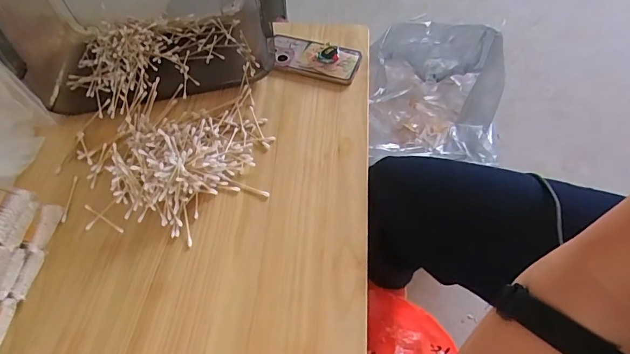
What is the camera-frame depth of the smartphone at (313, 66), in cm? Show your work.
Edge pixels: (274, 50), (357, 69)
Real span across the view ≈ 14.3 cm
Span in pixels = √((357 − 274)² + (69 − 50)²) = 85 px
Focal length ≈ 390 px
Distance from the camera = focal length × real span / span in pixels = 390 × 14.3 / 85 = 65.6 cm
